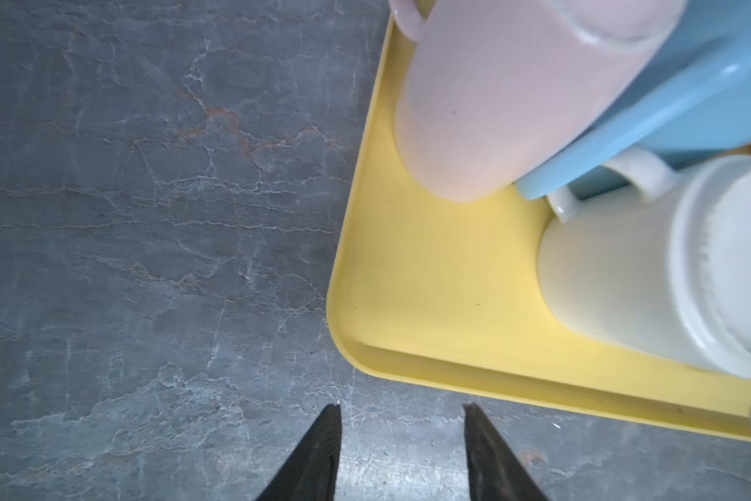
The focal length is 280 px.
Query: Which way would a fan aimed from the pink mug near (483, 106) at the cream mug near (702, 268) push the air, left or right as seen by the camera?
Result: right
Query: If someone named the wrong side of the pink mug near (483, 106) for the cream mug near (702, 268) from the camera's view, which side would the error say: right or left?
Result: left
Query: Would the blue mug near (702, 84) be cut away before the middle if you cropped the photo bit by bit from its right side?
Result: yes
